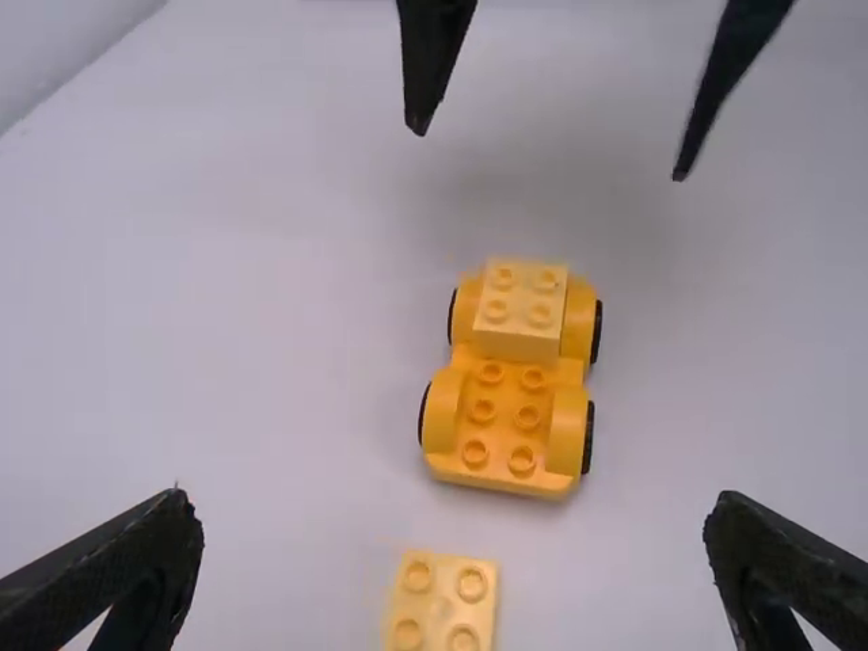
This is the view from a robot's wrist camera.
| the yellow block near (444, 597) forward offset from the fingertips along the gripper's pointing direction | 3.5 cm |
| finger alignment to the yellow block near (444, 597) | 0.1 cm left / 6.6 cm down |
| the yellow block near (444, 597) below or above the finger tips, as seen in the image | below |
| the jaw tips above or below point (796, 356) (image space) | below |
